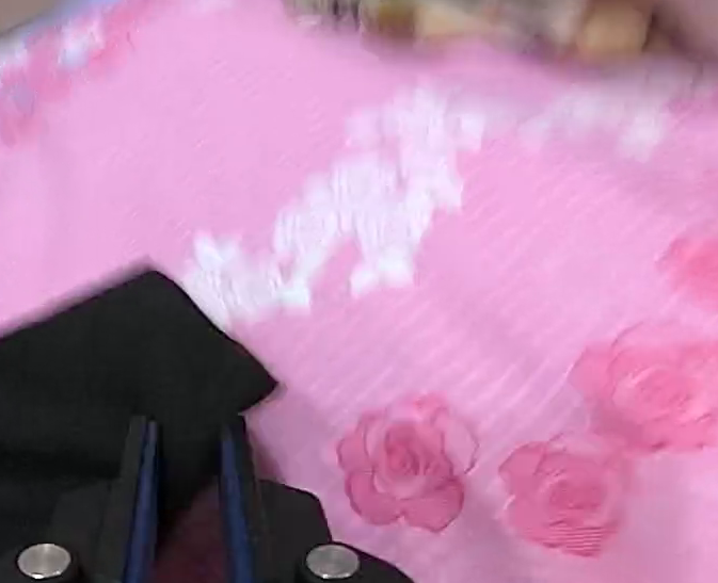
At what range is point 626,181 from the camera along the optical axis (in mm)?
200

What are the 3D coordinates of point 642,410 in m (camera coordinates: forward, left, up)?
(0.153, -0.073, -0.029)

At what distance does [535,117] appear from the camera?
0.23 meters

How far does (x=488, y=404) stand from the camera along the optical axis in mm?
167

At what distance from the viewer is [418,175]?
22.3cm

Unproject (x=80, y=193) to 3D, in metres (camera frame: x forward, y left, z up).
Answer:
(0.273, 0.123, 0.044)

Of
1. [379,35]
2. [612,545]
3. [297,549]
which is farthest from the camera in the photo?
[379,35]

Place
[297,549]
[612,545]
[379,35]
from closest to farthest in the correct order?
[297,549], [612,545], [379,35]

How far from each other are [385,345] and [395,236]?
0.04 metres

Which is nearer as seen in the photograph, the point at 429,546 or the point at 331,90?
the point at 429,546

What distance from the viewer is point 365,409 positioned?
175mm

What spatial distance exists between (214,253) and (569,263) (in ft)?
0.39

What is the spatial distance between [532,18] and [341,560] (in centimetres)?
27.9

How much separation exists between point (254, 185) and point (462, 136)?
0.08 metres

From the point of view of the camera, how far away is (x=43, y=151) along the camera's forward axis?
308 millimetres

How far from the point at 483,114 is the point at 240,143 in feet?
0.33

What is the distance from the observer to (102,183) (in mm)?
273

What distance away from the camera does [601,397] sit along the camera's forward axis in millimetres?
159

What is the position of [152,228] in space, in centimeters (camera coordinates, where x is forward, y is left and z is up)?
(24.3, 7.9, 2.4)

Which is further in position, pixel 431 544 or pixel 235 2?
pixel 235 2

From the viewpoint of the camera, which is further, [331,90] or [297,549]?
[331,90]

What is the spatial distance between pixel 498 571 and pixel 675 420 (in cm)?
5.6

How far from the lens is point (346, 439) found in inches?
6.71
